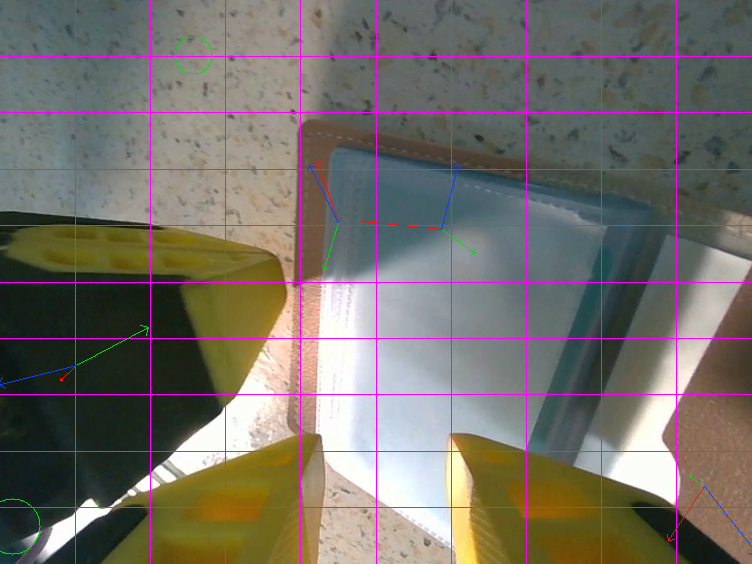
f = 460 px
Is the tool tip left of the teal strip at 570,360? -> yep
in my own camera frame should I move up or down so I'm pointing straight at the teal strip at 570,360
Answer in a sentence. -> That's a move up.
